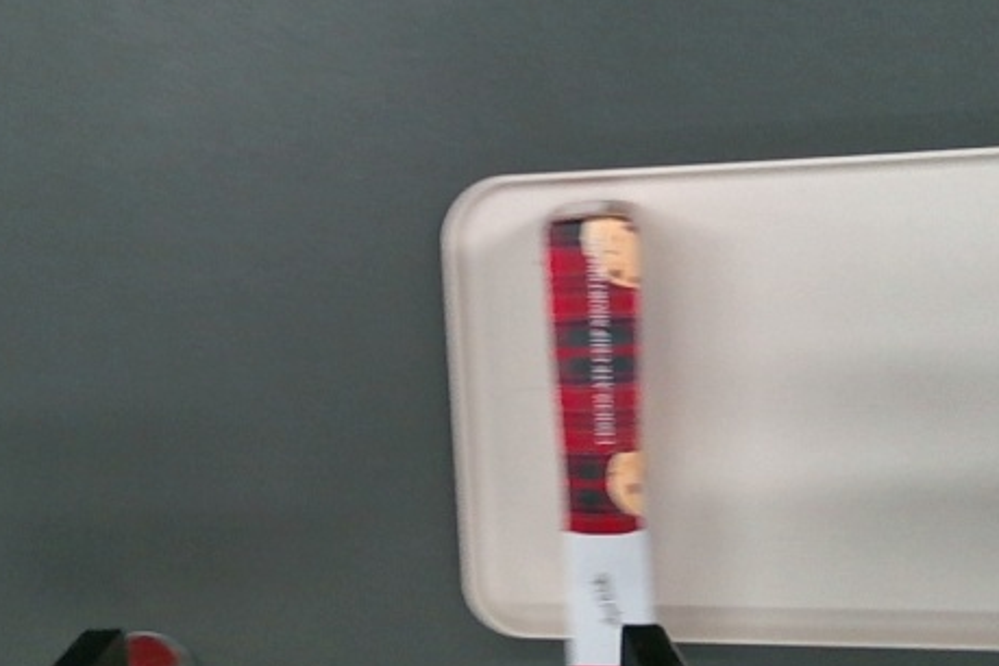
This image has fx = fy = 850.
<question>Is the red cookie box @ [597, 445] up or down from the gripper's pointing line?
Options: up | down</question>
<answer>down</answer>
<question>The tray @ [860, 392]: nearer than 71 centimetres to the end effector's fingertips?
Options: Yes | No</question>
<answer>Yes</answer>
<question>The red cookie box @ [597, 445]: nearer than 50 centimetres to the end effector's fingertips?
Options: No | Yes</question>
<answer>Yes</answer>
